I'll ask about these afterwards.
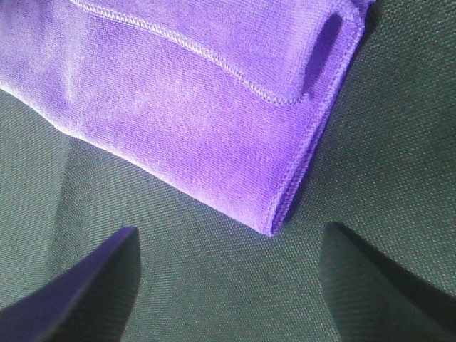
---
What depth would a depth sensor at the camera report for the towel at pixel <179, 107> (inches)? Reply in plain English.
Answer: From the viewpoint of this photo, the towel at pixel <179, 107> is 8.6 inches away.
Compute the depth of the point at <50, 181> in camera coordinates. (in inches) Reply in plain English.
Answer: The distance from the camera to the point at <50, 181> is 11.8 inches.
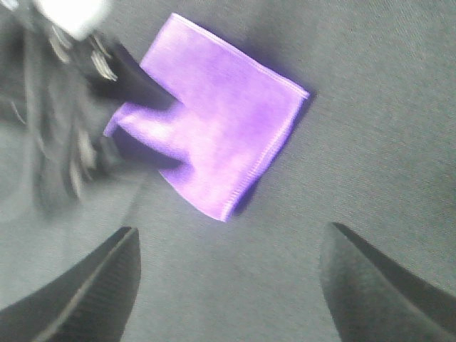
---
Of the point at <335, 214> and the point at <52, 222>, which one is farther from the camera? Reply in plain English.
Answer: Comparing how far the point at <52, 222> and the point at <335, 214> are from the camera, the farther is the point at <52, 222>.
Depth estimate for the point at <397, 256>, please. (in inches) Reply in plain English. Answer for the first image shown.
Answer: The point at <397, 256> sits 7.7 inches from the camera.
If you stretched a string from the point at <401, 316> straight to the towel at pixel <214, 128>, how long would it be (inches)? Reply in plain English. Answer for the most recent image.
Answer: The 3D distance between the point at <401, 316> and the towel at pixel <214, 128> comes to 12.1 inches.
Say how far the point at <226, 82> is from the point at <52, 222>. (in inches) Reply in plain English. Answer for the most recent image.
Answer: The distance from the point at <226, 82> to the point at <52, 222> is 11.1 inches.
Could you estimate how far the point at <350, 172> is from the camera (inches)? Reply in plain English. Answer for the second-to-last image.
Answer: The camera is separated from the point at <350, 172> by 7.7 inches.
